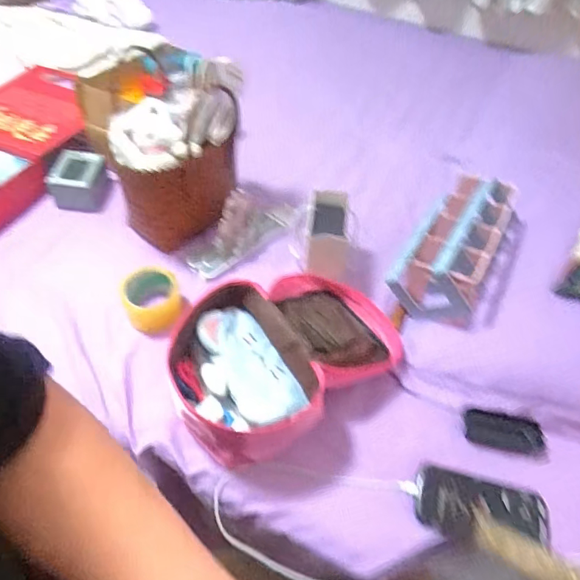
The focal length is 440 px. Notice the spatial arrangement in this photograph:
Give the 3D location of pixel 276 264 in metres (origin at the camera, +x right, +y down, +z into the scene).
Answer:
(-0.026, -0.050, 0.858)

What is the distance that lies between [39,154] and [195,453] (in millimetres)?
742

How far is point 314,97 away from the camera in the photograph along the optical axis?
1174 mm

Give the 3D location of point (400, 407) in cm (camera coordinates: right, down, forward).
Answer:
(17.3, 18.3, 68.2)

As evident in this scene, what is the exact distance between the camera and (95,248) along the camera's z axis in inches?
35.00

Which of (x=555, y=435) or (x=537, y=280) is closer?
(x=555, y=435)

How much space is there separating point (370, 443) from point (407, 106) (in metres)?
0.994

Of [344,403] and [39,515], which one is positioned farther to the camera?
[344,403]

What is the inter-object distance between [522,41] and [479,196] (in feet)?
3.078

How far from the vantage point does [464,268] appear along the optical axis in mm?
674

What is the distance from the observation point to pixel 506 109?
3.765 feet

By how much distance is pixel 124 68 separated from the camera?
37.94 inches

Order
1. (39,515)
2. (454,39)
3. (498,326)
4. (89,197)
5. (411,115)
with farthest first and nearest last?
1. (454,39)
2. (411,115)
3. (89,197)
4. (498,326)
5. (39,515)

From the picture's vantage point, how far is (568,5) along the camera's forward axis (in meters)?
1.242

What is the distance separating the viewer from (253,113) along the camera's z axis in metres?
1.115

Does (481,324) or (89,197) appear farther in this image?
(89,197)

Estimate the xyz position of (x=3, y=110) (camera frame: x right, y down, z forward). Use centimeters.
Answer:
(-68.1, -42.7, 103.8)

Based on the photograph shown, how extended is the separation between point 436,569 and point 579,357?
0.474 metres

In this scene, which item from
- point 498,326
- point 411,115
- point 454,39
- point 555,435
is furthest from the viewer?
point 454,39

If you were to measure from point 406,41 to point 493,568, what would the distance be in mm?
1512

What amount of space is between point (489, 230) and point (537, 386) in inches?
9.94

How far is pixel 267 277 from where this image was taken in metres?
0.849

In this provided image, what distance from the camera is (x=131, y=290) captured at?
2.509 feet
